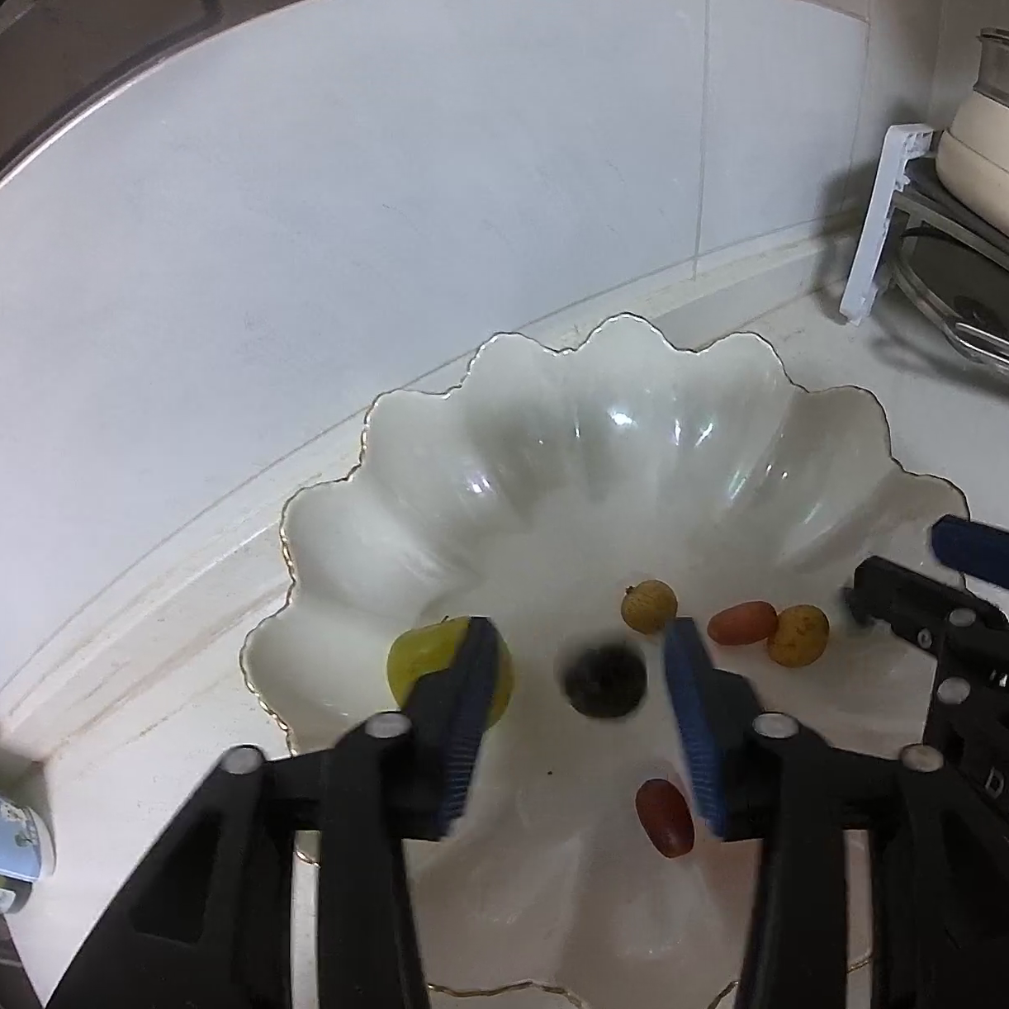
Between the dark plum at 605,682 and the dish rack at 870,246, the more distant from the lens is the dish rack.
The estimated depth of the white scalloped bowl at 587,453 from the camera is 25.4 cm.
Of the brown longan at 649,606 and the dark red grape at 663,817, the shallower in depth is the dark red grape.
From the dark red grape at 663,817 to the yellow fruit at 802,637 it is 9.1 cm.
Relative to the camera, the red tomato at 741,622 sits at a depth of 19.9 cm.
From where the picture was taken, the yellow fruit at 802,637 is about 19.0 cm away.
